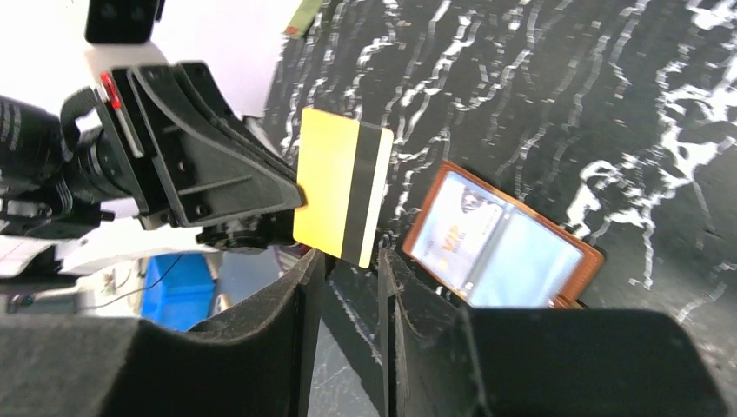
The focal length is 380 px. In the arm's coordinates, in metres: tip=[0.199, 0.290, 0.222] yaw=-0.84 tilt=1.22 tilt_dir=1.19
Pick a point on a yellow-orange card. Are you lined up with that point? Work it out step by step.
Yellow-orange card: pixel (344, 143)
Spot straight below the gripper: (562, 256)
Error right in the picture ≈ -0.035 m
Error up in the picture ≈ 0.060 m
Picture right, in the arm's axes = (cos(yaw), sin(yaw)) = (cos(-0.84), sin(-0.84)) = (0.667, -0.745)
Picture up, in the arm's axes = (-sin(yaw), cos(yaw)) = (0.745, 0.667)
Move = error right × picture right + error up × picture up = -0.035 × (0.667, -0.745) + 0.060 × (0.745, 0.667) = (0.021, 0.066) m
New position = tip + move = (0.199, 0.290) + (0.021, 0.066) = (0.220, 0.356) m
Length of the move = √(0.021² + 0.066²) = 0.069 m
Lined up (within 0.02 m)? 0.069 ≥ 0.02, so no
